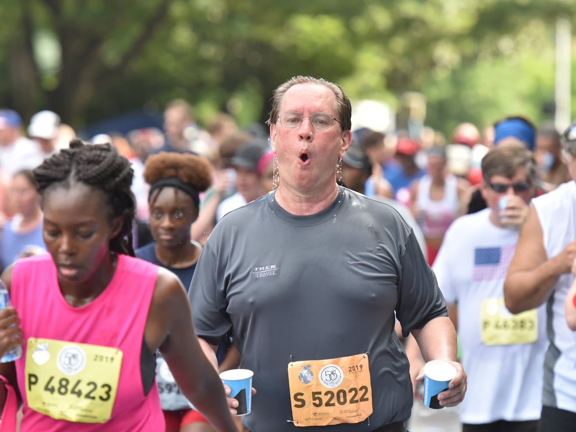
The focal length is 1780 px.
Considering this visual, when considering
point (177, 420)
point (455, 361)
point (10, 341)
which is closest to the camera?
point (10, 341)

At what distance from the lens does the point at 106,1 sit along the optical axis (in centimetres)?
3922

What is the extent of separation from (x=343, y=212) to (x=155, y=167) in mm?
3845

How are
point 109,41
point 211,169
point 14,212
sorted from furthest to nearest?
point 109,41, point 14,212, point 211,169

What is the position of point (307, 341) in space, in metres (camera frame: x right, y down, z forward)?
(0.07, 0.46, 6.57)

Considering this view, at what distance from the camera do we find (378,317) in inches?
263

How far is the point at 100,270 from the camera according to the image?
561 cm

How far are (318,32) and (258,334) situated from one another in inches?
1762

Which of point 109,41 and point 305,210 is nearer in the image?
point 305,210

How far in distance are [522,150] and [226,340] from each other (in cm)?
387

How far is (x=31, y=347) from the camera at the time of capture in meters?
5.49

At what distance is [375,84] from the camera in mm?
60418

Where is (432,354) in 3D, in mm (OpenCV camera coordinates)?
(553, 532, 6824)

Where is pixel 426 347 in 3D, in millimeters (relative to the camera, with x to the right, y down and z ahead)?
(537, 509, 6918)

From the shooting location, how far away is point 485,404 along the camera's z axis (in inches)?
408

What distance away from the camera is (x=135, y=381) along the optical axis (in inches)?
218

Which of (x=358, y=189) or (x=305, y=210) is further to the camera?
(x=358, y=189)

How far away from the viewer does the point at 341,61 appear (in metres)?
53.5

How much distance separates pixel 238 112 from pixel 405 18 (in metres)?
26.3

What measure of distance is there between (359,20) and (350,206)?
127 ft

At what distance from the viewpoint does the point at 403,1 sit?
42.8 meters

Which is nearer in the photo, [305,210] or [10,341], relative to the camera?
[10,341]

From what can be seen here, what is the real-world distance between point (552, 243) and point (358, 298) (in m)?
2.96
